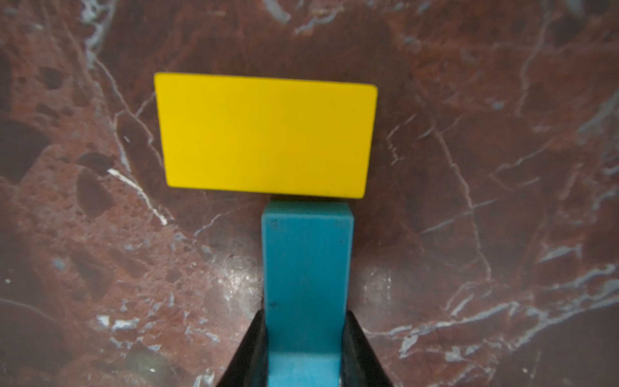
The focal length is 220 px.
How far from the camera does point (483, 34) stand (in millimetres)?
67

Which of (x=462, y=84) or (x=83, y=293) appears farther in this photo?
(x=83, y=293)

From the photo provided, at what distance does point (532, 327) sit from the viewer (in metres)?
0.097

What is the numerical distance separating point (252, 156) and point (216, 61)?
0.110ft

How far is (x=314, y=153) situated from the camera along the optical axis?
0.062m

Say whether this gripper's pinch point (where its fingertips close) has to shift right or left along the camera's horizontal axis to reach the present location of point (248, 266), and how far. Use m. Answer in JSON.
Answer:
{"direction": "left", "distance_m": 0.023}

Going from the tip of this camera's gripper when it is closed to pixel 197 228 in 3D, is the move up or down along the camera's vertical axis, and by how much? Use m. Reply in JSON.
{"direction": "up", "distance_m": 0.038}

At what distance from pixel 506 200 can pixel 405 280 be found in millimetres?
47

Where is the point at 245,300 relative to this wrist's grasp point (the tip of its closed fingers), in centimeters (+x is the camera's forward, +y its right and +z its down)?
(0.1, -2.6, -0.7)

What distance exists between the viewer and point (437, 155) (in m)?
0.077

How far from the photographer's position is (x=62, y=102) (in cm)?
7.5

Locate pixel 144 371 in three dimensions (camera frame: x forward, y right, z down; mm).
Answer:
(108, -79, 83)

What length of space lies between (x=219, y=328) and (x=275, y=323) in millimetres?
39

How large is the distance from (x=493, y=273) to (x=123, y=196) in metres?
0.152

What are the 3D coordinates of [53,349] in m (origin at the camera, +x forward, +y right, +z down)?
(0.106, -0.122, 0.071)

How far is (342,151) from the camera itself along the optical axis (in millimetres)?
62

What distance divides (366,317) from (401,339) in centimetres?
2.1

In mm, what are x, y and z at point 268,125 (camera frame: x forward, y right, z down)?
(60, -10, -18)

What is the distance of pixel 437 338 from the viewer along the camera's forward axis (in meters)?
0.100

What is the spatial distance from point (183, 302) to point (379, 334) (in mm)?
89

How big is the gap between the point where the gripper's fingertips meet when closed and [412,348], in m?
0.053

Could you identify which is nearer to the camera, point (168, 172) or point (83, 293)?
point (168, 172)

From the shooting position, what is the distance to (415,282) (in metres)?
0.092

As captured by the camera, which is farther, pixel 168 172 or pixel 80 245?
pixel 80 245

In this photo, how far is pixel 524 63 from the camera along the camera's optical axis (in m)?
0.069
